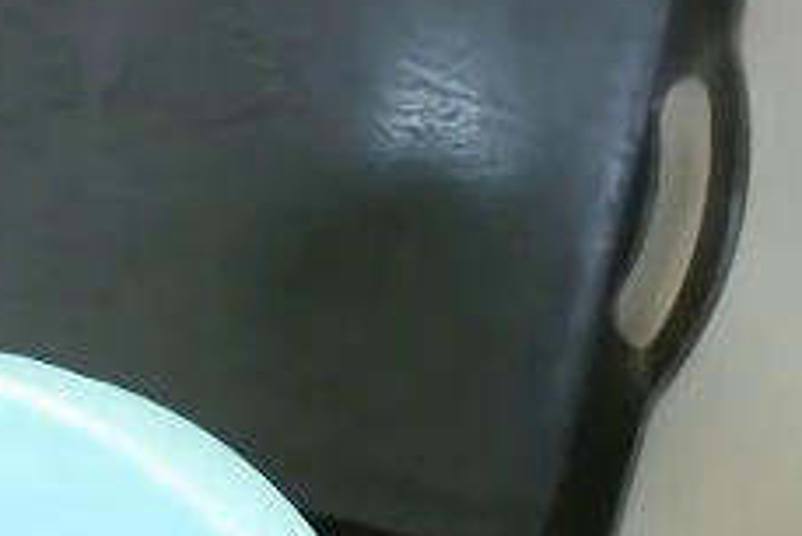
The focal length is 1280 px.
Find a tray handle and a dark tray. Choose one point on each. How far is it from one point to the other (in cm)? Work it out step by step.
Tray handle: pixel (660, 355), depth ≈ 37.9 cm
Dark tray: pixel (201, 36), depth ≈ 40.3 cm
Difference across the image ≈ 17.7 cm
Depth difference = 40.3 - 37.9 = 2.4 cm
Straight-line distance = √(difference across the image² + depth difference²) = √(17.7² + 2.4²) = 17.9 cm
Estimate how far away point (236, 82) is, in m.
0.40
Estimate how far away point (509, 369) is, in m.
0.41
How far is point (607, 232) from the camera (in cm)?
39.7
